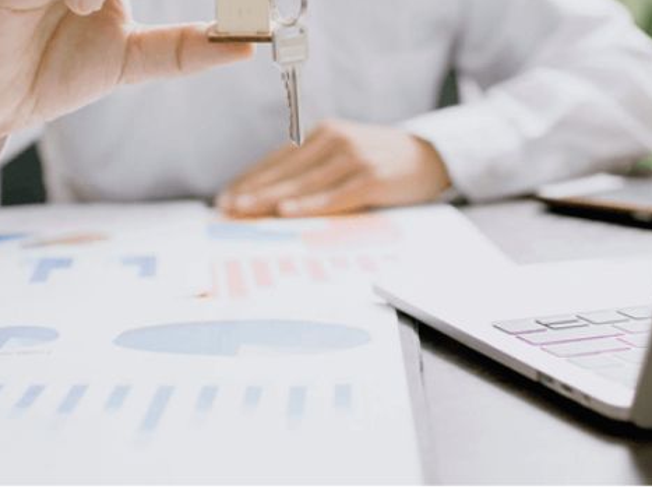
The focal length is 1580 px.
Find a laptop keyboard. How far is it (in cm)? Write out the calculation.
Pixel: (592, 338)
Edge pixels: (493, 324), (648, 345)
Size in the image = √((648 − 493)² + (345 − 324)²) = 156 px
Real size ≈ 6.6 cm
Depth = focal length × real size / size in the image = 1580 × 6.6 / 156 = 66.8 cm
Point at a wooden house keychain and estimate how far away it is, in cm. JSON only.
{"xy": [261, 7], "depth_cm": 72.6}
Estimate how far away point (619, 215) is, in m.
0.96
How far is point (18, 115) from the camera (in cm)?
85.3
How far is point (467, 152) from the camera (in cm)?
107.9
